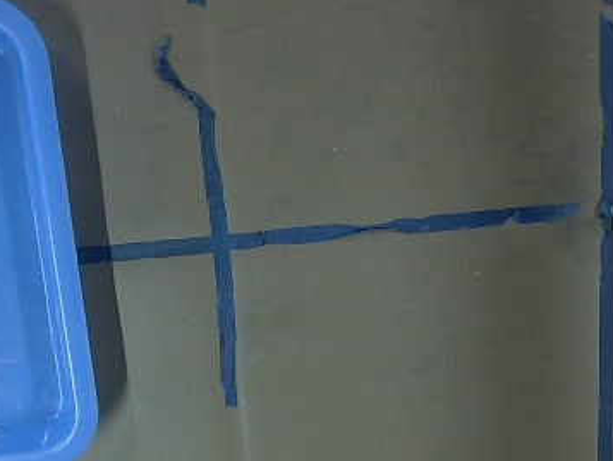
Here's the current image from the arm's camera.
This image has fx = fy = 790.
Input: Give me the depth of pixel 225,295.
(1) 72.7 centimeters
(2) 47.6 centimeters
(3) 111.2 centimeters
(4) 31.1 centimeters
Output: 2
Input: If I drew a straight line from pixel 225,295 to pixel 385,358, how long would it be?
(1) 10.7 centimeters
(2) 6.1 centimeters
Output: 1
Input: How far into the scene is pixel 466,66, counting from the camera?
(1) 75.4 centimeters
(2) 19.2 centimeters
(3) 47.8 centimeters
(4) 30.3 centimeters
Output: 3
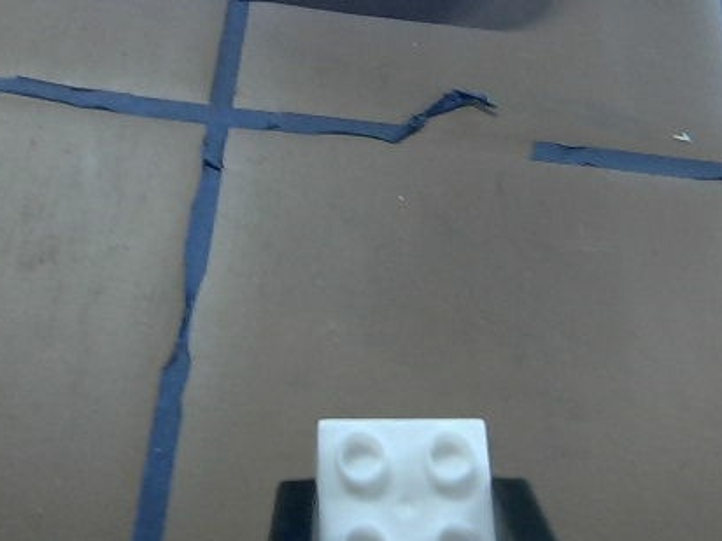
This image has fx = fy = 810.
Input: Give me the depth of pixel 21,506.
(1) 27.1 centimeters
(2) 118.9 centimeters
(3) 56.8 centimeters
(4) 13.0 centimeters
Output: 1
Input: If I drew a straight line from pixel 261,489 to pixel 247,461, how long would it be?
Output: 1.1 centimeters
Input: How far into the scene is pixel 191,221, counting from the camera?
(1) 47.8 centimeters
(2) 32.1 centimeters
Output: 2
